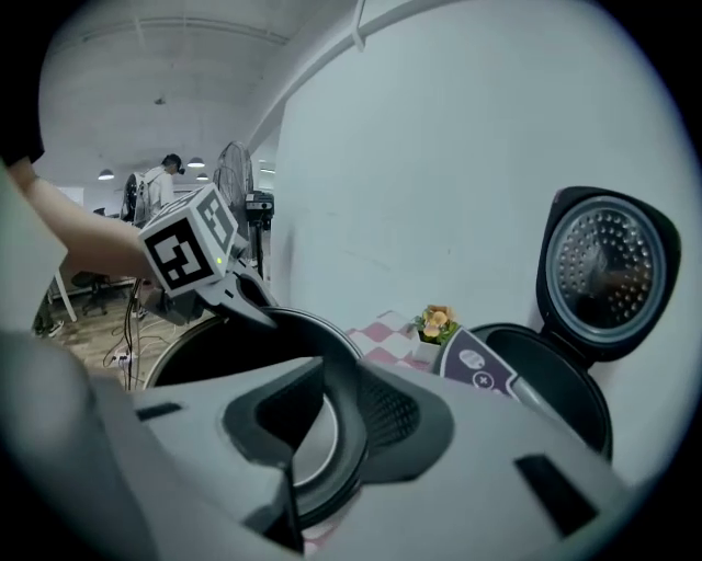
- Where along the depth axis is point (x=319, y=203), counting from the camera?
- 83 cm
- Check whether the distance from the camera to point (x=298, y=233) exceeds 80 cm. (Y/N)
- Y
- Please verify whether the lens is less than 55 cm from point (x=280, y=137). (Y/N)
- N
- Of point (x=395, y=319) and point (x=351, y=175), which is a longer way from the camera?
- Point (x=351, y=175)
